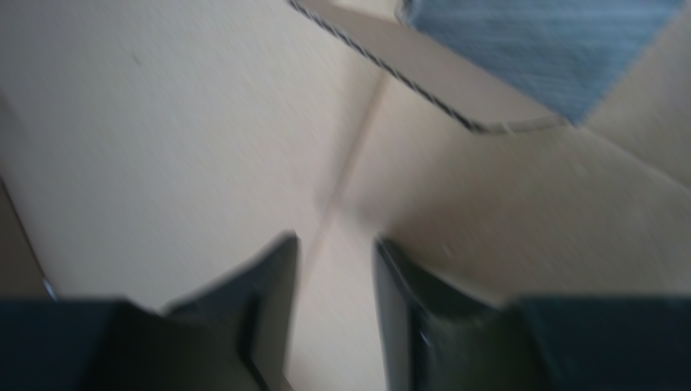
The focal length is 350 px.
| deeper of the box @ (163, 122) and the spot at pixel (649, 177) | the box @ (163, 122) |
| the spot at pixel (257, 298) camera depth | 81mm |
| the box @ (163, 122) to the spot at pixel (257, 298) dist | 172mm |
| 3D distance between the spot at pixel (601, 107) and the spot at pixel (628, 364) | 76mm |
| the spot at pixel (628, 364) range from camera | 30mm |
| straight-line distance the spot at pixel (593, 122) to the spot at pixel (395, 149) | 61mm |
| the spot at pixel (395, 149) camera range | 131mm |
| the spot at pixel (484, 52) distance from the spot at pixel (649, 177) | 52mm |
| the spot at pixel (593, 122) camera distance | 87mm |
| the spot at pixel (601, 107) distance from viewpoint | 85mm |
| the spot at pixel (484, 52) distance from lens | 100mm |
